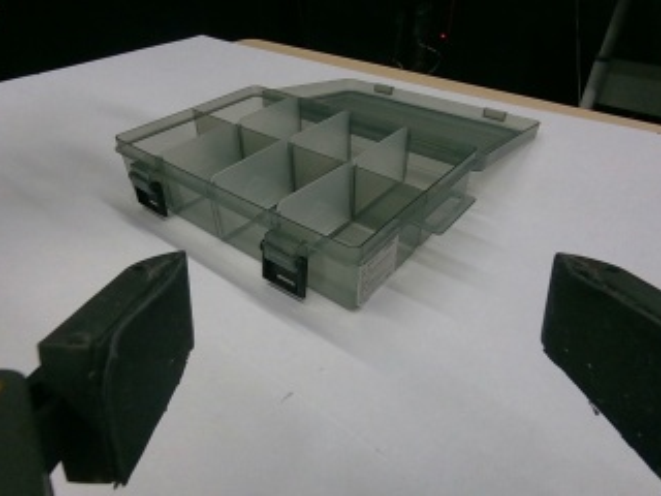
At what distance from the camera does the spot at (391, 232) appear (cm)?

~21.0 centimetres.

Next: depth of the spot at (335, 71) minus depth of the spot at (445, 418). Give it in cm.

~35.4 centimetres.

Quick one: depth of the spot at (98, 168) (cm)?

~34.0 centimetres.

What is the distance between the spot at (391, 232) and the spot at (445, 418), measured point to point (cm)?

~8.3 centimetres.

